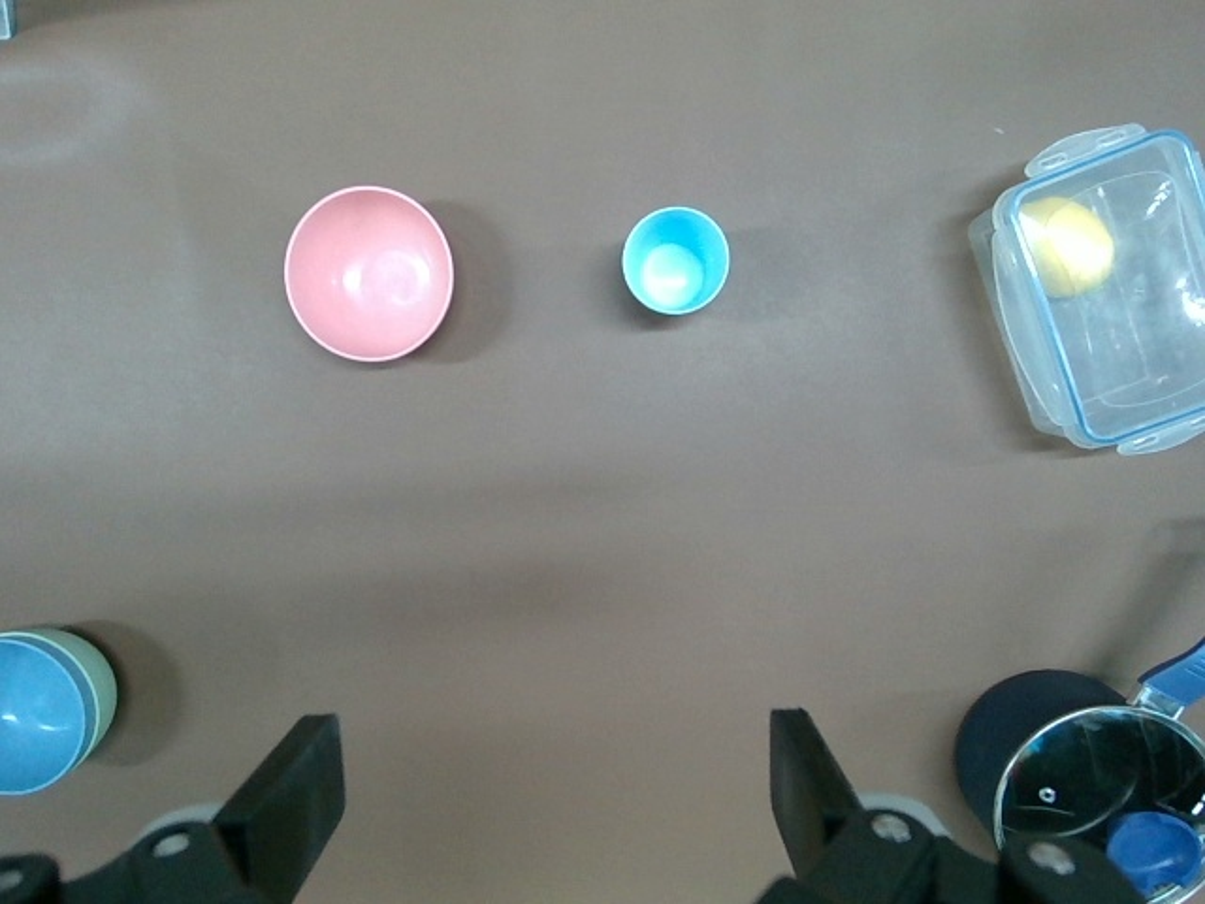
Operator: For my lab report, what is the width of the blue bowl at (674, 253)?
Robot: 81 millimeters.
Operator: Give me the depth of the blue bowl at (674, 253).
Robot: 597 millimeters.
